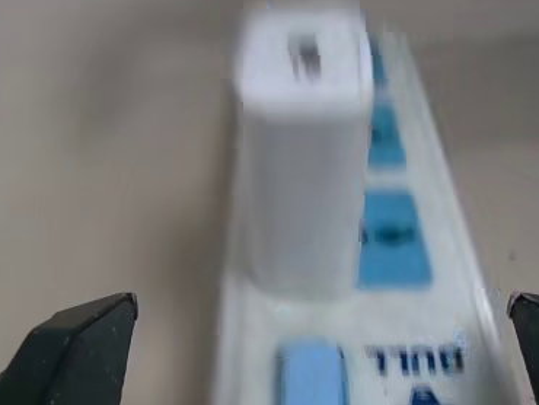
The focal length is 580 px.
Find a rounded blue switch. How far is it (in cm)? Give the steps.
Pixel: (311, 388)
Edge pixels: (276, 388), (347, 388)
Apparent span = 347 - 276 = 71 px
Actual span ≈ 1.4 cm
Distance = focal length * actual span / apparent span = 580 * 1.4 / 71 = 11.4 cm
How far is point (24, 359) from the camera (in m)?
0.073
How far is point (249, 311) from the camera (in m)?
0.127
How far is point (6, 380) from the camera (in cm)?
7.0
